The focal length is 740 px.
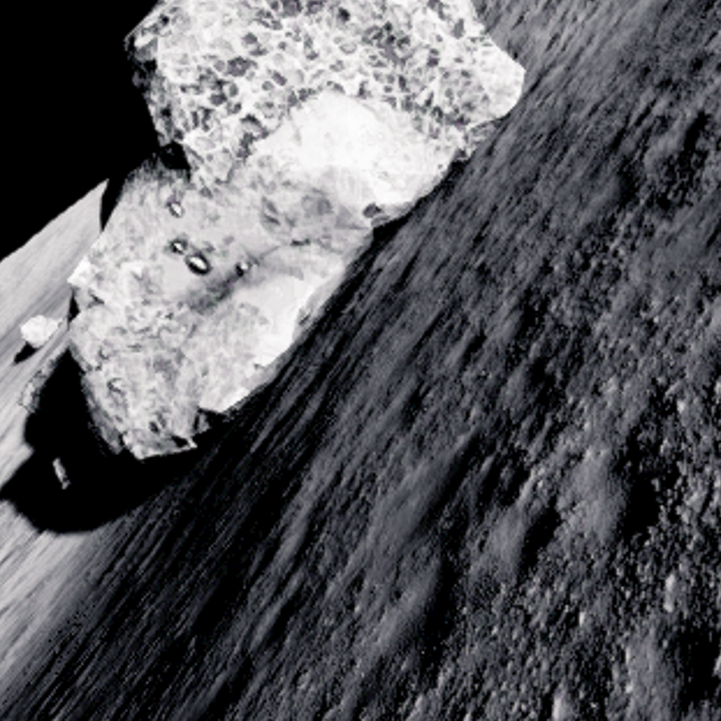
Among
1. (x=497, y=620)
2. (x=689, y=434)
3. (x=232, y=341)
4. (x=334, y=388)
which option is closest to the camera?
(x=689, y=434)

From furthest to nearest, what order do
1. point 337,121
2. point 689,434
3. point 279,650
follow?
point 337,121 > point 279,650 > point 689,434

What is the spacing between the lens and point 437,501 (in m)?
7.99

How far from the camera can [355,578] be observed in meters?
8.39

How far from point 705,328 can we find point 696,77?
224 inches

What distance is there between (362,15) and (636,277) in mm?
10410

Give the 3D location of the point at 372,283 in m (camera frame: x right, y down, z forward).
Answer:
(0.32, -1.84, 17.34)

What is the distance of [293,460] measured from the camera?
43.6ft

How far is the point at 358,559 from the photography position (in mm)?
8642

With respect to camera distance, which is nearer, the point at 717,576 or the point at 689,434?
the point at 717,576

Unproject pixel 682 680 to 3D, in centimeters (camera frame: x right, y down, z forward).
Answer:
(181, 177, 419)

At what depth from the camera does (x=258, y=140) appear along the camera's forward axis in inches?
609

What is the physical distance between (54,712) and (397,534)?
10.1 m

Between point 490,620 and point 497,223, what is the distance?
321 inches

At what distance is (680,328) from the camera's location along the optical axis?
6307 millimetres

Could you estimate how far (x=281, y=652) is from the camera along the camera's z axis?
872 centimetres

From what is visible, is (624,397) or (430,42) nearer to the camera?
(624,397)

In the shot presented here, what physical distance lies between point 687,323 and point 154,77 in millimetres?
13004

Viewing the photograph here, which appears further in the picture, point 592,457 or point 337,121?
point 337,121

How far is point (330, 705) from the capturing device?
716 centimetres

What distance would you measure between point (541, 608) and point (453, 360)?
16.5 ft

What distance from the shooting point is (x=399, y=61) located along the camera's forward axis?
613 inches

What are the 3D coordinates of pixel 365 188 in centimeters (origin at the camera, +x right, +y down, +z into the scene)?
(12, -358, 1517)
